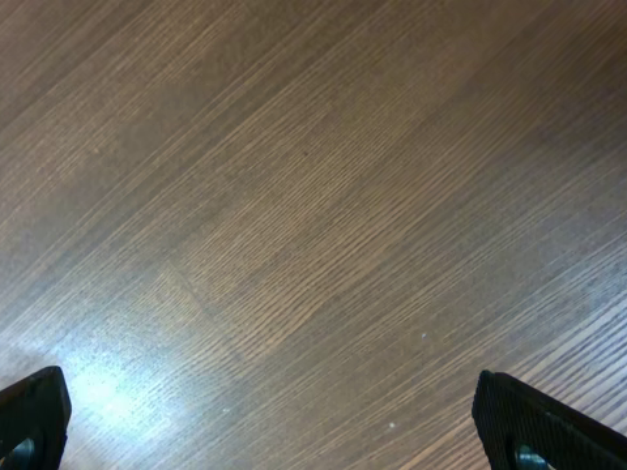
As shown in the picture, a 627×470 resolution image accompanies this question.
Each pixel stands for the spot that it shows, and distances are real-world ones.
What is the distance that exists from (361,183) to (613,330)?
0.191m

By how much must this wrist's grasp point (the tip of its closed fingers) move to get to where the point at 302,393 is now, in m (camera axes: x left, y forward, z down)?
(0.001, 0.213, 0.081)

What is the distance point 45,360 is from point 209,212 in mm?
183

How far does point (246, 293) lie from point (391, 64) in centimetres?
19.4

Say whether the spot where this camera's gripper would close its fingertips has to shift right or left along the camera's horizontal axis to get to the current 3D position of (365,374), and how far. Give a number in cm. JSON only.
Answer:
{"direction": "right", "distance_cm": 4.3}

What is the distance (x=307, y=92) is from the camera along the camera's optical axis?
30.8 centimetres

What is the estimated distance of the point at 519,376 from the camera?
0.295 m

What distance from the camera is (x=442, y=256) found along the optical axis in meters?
0.299

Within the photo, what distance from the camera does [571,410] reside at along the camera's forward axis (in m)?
0.076

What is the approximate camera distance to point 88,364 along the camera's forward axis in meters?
0.322

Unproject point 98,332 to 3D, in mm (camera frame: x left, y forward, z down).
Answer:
(170, 322, 77)

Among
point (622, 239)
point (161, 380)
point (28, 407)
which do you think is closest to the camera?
point (28, 407)

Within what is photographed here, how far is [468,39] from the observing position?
0.299 metres

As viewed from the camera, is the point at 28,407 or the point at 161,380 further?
the point at 161,380

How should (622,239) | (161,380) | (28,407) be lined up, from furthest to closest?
(161,380), (622,239), (28,407)

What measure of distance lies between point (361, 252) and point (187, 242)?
13.0 centimetres

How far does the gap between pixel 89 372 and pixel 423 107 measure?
323mm

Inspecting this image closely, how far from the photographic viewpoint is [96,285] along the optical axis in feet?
1.058

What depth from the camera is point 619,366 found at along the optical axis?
28.9 centimetres

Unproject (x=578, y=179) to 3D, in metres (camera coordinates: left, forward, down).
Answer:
(-0.175, 0.292, -0.037)

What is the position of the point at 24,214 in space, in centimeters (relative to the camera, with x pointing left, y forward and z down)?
(23.7, 32.8, -1.7)

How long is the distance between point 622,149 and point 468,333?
0.514ft

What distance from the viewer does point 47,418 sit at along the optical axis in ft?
0.267

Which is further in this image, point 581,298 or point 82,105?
point 82,105

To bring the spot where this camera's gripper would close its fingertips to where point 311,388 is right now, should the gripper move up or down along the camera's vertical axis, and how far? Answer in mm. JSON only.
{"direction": "down", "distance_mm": 76}

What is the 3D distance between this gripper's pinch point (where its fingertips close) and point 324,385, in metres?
0.225

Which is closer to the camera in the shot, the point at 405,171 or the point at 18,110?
the point at 405,171
